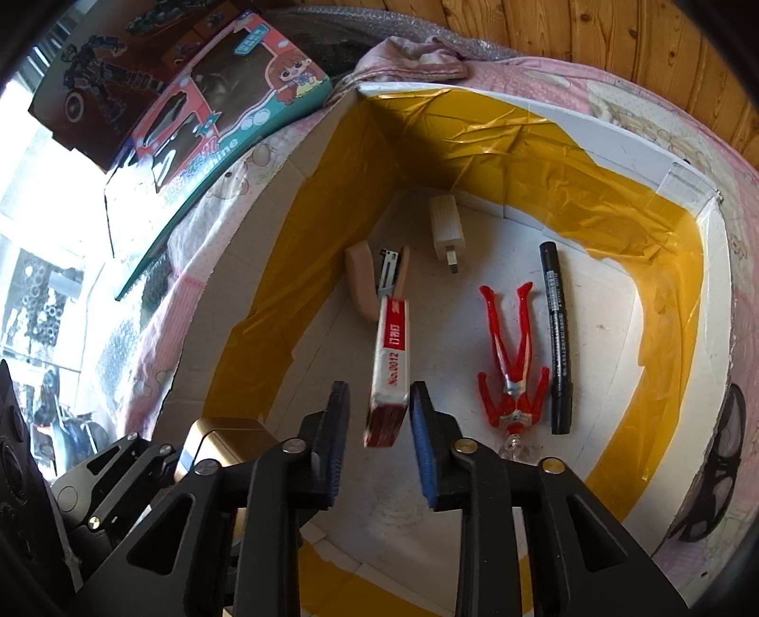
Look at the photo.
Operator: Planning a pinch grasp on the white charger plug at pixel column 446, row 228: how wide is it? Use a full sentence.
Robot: Edge to edge, the white charger plug at pixel column 446, row 228 spans 2.2 cm.
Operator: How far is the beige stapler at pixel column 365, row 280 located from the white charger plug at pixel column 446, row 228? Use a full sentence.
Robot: The Euclidean distance from the beige stapler at pixel column 365, row 280 to the white charger plug at pixel column 446, row 228 measures 6.9 cm.
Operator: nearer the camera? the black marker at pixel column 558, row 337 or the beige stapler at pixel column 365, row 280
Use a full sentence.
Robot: Between the black marker at pixel column 558, row 337 and the beige stapler at pixel column 365, row 280, the one more in the foreground is the black marker.
